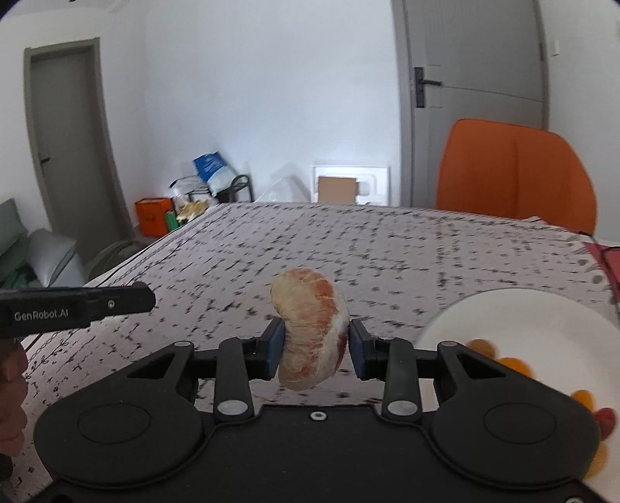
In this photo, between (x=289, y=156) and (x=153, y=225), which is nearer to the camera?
(x=289, y=156)

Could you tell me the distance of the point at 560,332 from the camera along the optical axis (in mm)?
170

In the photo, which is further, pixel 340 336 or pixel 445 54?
pixel 445 54

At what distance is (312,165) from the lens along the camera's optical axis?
174.6 centimetres

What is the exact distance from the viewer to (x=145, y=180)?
223.7cm

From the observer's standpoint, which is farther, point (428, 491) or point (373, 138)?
point (373, 138)

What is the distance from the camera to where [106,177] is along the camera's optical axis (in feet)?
6.818

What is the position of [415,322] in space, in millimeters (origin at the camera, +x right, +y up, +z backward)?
(84, -58, -238)

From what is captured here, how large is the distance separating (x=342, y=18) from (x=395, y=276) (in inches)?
64.76

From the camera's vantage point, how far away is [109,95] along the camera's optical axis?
1886 millimetres

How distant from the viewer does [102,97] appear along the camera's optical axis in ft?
5.938

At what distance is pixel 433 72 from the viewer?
122.5cm

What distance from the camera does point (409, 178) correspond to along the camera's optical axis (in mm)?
1570

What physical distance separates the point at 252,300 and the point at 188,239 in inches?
8.84

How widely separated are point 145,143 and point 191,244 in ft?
7.500

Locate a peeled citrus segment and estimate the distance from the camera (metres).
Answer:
(310, 332), 0.120 metres

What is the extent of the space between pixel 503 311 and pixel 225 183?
6.081ft

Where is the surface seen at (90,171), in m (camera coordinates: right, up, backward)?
(-2.040, 0.758, -1.910)
